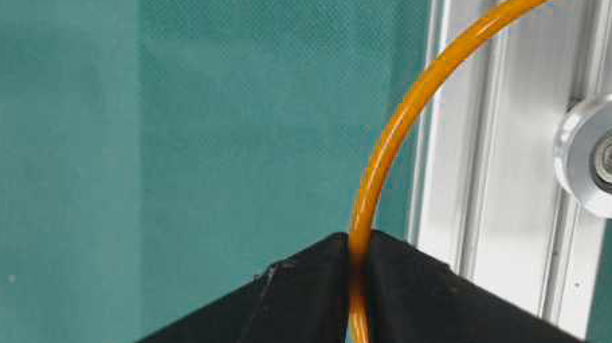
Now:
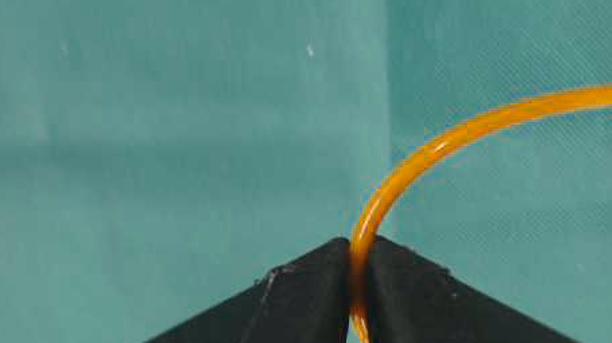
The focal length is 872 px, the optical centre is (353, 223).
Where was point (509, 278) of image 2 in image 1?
[257, 193]
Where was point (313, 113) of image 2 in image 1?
[61, 5]
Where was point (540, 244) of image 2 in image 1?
[289, 162]
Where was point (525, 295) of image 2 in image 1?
[273, 211]
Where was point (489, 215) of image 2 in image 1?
[239, 127]
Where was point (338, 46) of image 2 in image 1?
out of view
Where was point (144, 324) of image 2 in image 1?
out of view
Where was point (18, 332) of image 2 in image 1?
out of view
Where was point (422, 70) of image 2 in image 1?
out of view
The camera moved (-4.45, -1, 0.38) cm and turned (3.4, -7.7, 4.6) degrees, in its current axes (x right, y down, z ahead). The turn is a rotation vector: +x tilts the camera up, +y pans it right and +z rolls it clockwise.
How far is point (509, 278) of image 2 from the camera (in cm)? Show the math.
In image 1: (257, 193)
Lens distortion: small
Corrected for the turn = (257, 193) rotated by (-3.4, 7.7, -4.6) degrees = (374, 248)
Parallax in x = 374 - 509 = -135 px
Pixels from centre = 374 - 353 = 21 px
Depth = (focal length * move right - pixels from centre * move ahead) / parallax = (872 * (-4.45) - 21 * 0.38) / (-135) = (-3880.4 - 7.98) / (-135) = -3888.38 / (-135) = 28.8 cm
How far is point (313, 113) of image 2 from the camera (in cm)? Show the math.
In image 1: (61, 5)
Lens distortion: small
Corrected for the turn = (61, 5) rotated by (-3.4, 7.7, -4.6) degrees = (175, 84)
Parallax in x = 175 - 313 = -138 px
Pixels from centre = 175 - 353 = -178 px
Depth = (focal length * move right - pixels from centre * move ahead) / parallax = (872 * (-4.45) - (-178) * 0.38) / (-138) = (-3880.4 - (-67.64)) / (-138) = -3812.76 / (-138) = 27.6 cm
